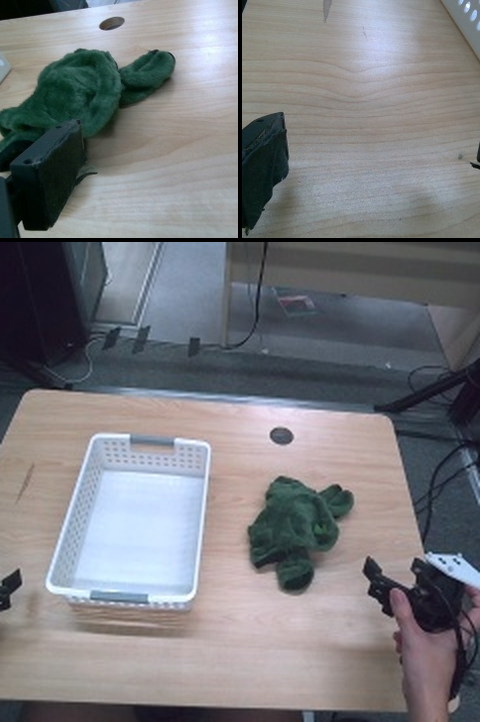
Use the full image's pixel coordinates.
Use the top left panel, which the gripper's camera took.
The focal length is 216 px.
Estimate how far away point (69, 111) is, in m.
0.209
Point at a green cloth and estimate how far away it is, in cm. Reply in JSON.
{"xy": [75, 93], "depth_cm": 21.8}
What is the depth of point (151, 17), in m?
0.391
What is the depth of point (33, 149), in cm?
7.1
